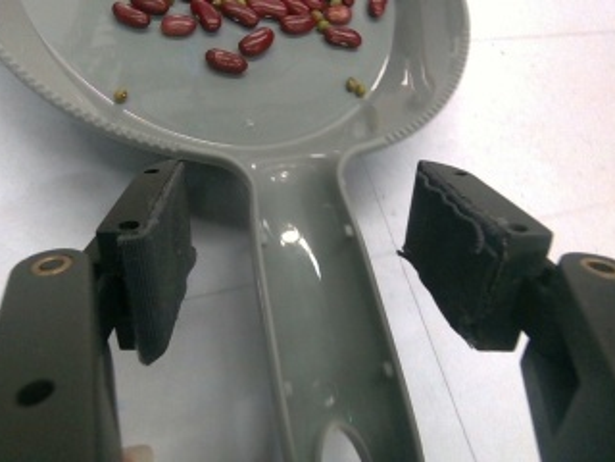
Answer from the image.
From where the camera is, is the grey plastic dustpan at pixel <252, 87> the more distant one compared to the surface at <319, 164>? yes
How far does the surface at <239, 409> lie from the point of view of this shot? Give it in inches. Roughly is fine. 5 in
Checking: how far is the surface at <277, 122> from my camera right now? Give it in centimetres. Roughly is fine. 16 cm
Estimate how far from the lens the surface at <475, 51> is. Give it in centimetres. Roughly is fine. 20 cm
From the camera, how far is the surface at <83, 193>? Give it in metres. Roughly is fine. 0.13 m
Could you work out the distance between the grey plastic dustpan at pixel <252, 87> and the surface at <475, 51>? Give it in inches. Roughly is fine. 4 in
